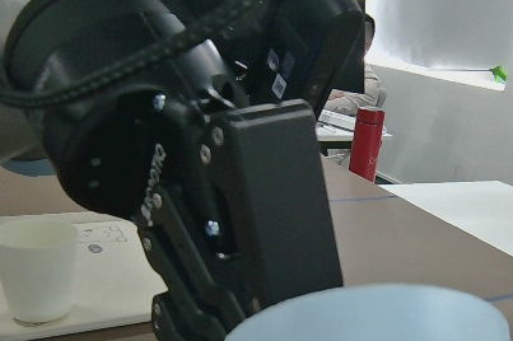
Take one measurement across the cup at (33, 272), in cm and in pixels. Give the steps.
True span ≈ 9.9 cm
Edges: (33, 218), (33, 322)
Span in pixels = 322 − 218 = 104 px
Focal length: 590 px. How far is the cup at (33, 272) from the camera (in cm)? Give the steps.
Depth = focal length × true span / span in pixels = 590 × 9.9 / 104 = 56.2 cm
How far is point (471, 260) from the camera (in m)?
0.864
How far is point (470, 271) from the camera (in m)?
0.821
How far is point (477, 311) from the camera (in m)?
0.148
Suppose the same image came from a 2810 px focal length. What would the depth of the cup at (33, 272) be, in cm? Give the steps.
Depth = focal length × true span / span in pixels = 2810 × 9.9 / 104 = 267.5 cm
